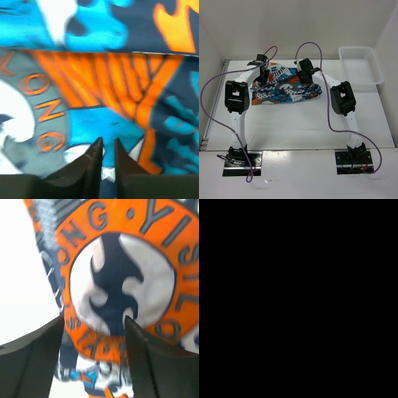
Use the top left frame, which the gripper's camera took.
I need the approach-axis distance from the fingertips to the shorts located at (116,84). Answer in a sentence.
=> In the gripper's forward direction, the gap from the tips to the shorts located at (116,84) measures 3.3 centimetres.
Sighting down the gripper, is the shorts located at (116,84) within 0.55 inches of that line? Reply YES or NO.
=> NO
